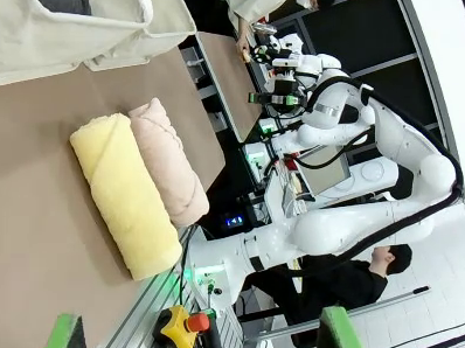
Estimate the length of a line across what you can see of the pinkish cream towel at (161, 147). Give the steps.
True size ~ 21.2 cm
Opposite edges: (142, 105), (195, 222)
Size in the image = sqrt((195 - 142)**2 + (222 - 105)**2) = 128 px
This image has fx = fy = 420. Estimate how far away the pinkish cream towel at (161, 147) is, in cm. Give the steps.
Depth = focal length * true size / size in the image = 420 * 21.2 / 128 = 69.6 cm
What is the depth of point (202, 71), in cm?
205.0
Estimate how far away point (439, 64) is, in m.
3.592
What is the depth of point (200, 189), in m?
0.721
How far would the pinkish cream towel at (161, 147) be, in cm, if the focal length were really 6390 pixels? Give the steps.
Depth = focal length * true size / size in the image = 6390 * 21.2 / 128 = 1058.3 cm
